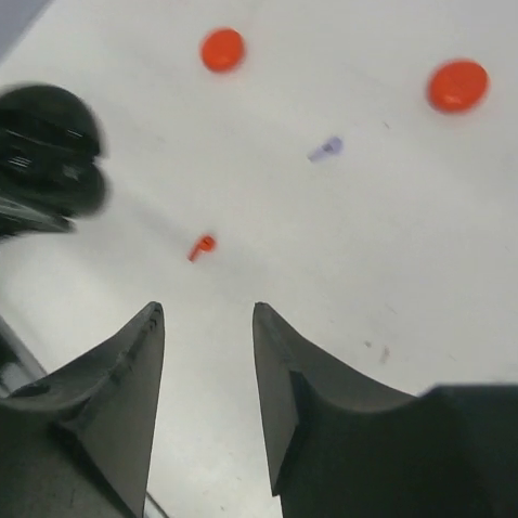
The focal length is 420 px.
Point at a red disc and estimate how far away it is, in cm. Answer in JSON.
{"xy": [457, 85], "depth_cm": 37.5}
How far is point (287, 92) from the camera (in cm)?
44.2
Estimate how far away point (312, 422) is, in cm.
6.5
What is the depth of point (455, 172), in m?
0.38
